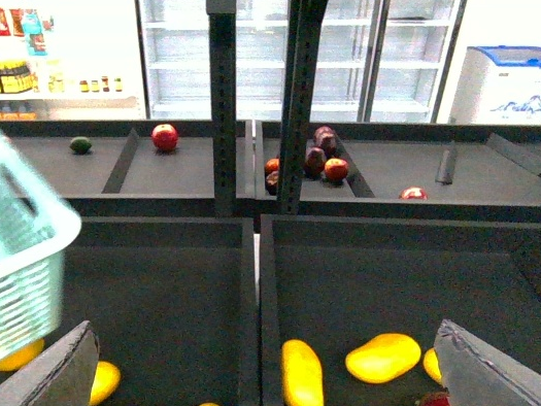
How much jaw opening does the reddish fruit at pixel (165, 134) require (centimetres)? Leave out the unit.
9.0
ok so the mango at pixel (300, 363) and the reddish fruit at pixel (165, 134), which one is further away from the camera in this shot
reddish fruit
